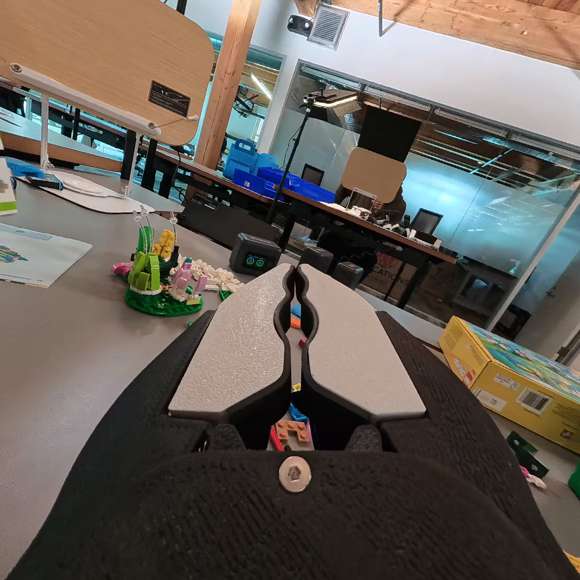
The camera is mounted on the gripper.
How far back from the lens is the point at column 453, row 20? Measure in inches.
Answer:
114.0 inches
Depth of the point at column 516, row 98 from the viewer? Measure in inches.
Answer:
115.6 inches
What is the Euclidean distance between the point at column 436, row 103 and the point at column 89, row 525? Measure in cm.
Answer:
427.1 centimetres
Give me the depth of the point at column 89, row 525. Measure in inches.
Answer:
1.9 inches
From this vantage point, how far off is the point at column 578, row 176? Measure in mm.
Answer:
2986 millimetres
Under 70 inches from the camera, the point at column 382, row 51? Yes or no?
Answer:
No
